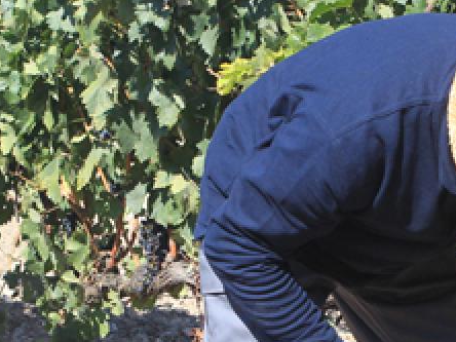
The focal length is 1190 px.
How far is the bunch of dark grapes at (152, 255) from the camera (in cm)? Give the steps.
Endpoints: (152, 219), (145, 297)
Physical span ≈ 29.8 cm
Span in the image = √((152 - 145)² + (297 - 219)²) = 78 px
Depth = focal length × physical span / span in the image = 1190 × 29.8 / 78 = 454.6 cm
